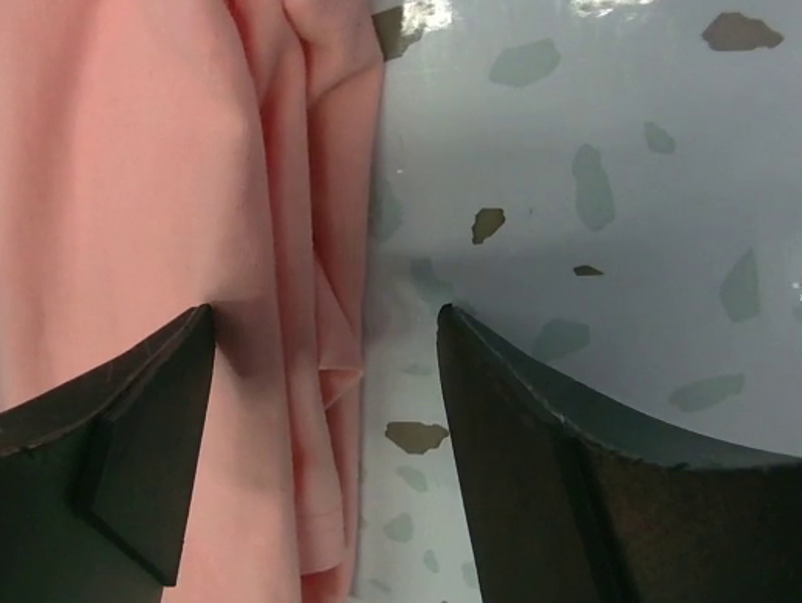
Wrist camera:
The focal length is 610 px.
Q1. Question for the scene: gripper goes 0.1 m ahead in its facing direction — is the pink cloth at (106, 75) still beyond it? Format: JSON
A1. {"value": false}

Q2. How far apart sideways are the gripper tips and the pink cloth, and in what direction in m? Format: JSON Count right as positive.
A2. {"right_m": -0.056}

